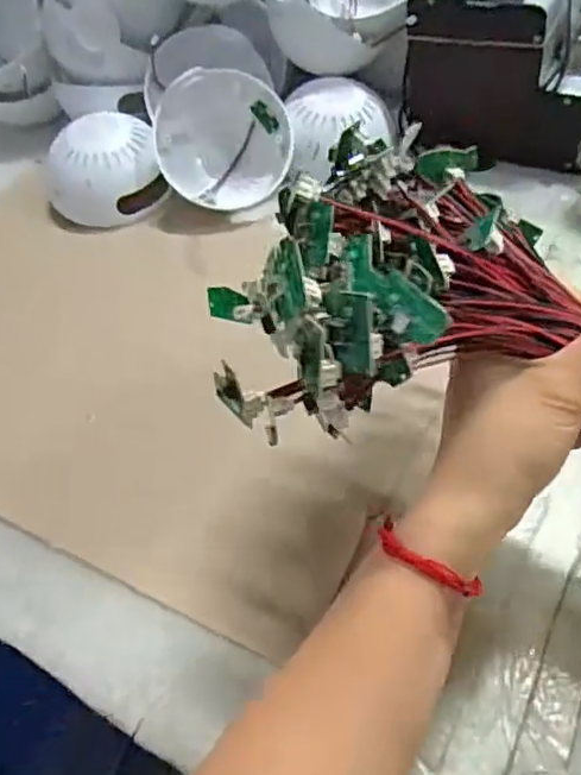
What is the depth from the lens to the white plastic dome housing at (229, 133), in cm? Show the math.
Opposite edges: (225, 68), (225, 212)
Actual size across the view ≈ 12.4 cm
Apparent size = 212 - 68 = 144 px
Focal length ≈ 730 px
Distance = focal length × actual size / apparent size = 730 × 12.4 / 144 = 62.9 cm
